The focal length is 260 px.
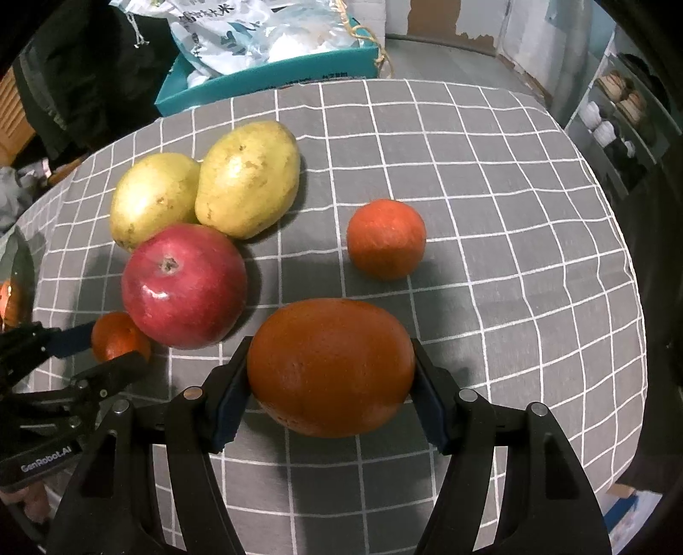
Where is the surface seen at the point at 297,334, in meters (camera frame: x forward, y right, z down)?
(0.083, -0.011, 0.018)

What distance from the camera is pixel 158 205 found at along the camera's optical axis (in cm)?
12.8

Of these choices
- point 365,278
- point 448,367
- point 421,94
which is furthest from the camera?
point 421,94

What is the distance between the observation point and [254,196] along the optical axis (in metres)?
0.13

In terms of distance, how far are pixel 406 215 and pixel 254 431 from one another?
0.15 m

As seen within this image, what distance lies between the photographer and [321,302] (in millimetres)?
93

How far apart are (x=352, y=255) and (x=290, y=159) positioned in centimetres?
6.7

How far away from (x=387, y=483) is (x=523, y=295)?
5.60 inches

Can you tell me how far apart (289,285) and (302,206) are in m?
0.06

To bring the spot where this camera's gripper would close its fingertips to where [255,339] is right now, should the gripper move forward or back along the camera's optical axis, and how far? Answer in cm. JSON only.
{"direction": "back", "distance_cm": 3.7}

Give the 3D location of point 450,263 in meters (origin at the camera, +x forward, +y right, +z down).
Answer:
(0.156, 0.076, -0.009)

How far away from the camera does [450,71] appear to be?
32.33 inches

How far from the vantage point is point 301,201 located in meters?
0.18

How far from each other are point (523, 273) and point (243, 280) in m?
0.18

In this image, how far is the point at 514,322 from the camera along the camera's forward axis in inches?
5.30

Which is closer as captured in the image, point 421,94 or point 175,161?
point 175,161

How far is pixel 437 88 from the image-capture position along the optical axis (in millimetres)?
187

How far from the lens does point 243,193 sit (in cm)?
12.9

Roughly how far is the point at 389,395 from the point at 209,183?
134 mm

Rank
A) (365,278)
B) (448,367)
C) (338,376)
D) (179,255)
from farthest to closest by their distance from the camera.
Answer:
(365,278) > (448,367) > (179,255) > (338,376)

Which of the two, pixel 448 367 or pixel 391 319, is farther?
pixel 448 367

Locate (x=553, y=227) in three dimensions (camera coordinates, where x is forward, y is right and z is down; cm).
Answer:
(14.3, 16.7, -3.7)

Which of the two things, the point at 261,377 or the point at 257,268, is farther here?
the point at 257,268

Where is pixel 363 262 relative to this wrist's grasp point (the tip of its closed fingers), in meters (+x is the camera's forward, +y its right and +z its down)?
(0.008, 0.016, -0.044)

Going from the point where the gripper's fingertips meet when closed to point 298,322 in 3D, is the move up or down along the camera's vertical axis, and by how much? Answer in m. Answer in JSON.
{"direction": "up", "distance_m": 0.021}

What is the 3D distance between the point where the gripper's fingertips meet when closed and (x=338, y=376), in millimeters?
54

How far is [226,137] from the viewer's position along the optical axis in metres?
0.13
